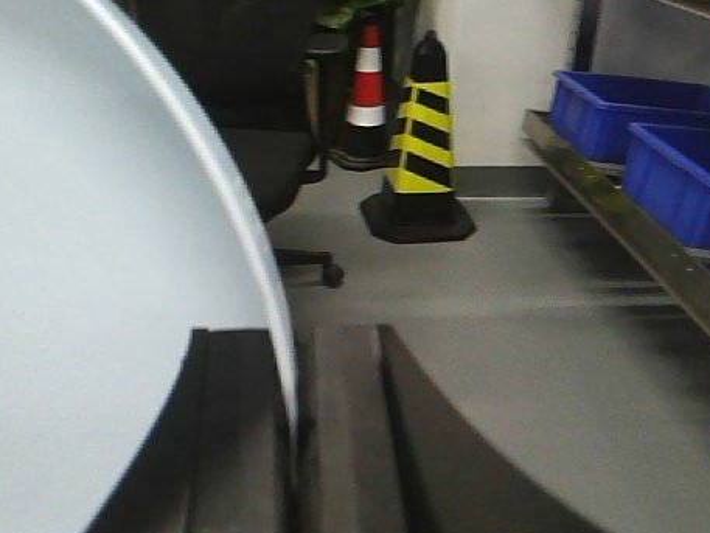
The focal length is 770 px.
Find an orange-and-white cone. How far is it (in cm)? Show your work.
Position in the image: (364, 149)
Edge pixels: (358, 50), (358, 170)
Size in the image = 170 − 50 = 120 px
True size ≈ 43.1 cm
Depth = focal length × true size / size in the image = 770 × 43.1 / 120 = 276.6 cm
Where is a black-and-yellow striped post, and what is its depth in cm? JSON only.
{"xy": [415, 207], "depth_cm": 232.1}
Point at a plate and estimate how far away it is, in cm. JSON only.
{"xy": [22, 210], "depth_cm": 15.1}
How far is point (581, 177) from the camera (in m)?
1.973
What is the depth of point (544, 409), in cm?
163.3
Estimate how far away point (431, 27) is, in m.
2.598
